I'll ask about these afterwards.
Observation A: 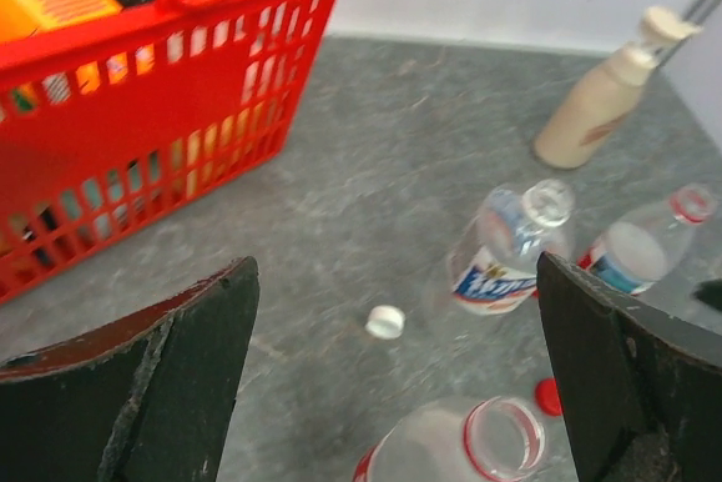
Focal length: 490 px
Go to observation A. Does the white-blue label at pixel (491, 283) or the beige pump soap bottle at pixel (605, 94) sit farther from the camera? The beige pump soap bottle.
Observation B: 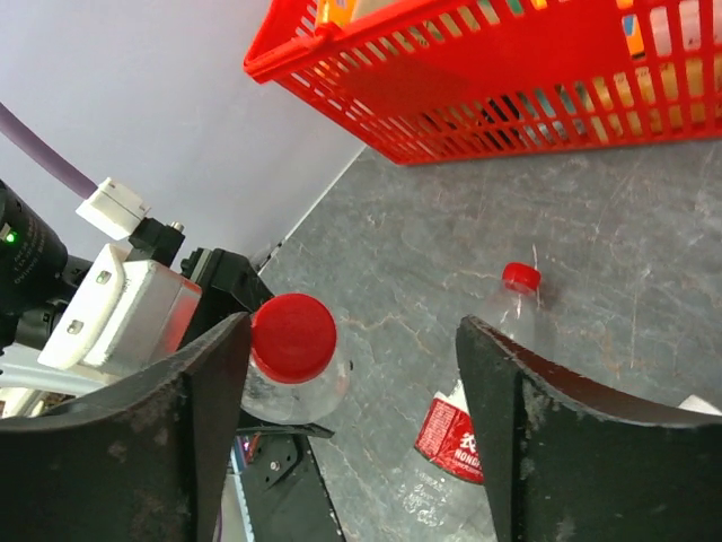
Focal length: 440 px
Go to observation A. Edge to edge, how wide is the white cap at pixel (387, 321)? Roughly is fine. Approx. 32 millimeters.
